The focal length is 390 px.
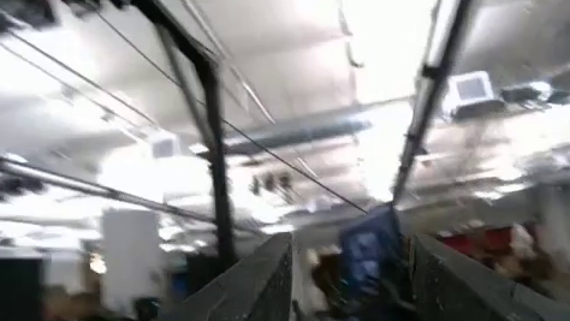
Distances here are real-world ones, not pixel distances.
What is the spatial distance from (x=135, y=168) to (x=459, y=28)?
4.24 meters

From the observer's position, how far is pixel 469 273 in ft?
0.24

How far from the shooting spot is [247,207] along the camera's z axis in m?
5.55

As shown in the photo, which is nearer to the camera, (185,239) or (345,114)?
(345,114)

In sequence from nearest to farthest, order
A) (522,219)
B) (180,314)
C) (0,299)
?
(180,314) < (0,299) < (522,219)

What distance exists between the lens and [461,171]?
18.621ft

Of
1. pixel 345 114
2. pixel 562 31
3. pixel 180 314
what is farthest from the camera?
pixel 345 114

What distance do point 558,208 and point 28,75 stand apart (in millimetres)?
6484

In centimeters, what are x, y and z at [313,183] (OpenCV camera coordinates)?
(43.5, 35.0, 580.2)

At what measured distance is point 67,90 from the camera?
358.3cm

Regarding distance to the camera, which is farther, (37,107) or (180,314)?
(37,107)

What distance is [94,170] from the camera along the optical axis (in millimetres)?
5022

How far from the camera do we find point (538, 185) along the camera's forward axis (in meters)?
5.44

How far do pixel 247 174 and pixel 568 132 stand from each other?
4.53m

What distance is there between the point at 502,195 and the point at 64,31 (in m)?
5.65

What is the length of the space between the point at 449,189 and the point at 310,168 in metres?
2.12

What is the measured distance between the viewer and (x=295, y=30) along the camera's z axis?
3.26 meters

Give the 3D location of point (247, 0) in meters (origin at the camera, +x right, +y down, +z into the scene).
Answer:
(-0.270, -1.172, 2.956)

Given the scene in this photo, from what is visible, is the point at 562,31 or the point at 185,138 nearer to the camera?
the point at 562,31

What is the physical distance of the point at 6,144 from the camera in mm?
4312

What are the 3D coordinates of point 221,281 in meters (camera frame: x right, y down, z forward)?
(-0.012, 0.024, 0.075)

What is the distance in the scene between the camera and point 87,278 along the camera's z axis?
5019 millimetres

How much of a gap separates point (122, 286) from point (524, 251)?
5.47m
